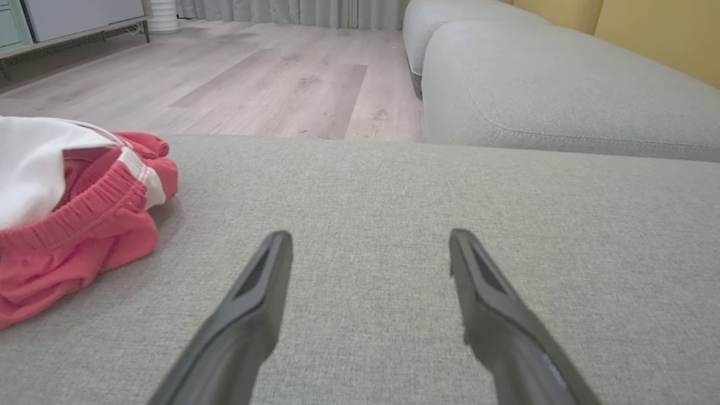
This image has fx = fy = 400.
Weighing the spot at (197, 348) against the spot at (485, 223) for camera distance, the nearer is the spot at (197, 348).
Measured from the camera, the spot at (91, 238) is 20.7 cm away.
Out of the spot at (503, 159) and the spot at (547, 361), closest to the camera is the spot at (547, 361).
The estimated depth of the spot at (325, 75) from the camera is 204.4 cm.
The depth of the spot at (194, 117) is 147.8 cm.
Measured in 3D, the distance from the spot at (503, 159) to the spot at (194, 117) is 135.9 cm.
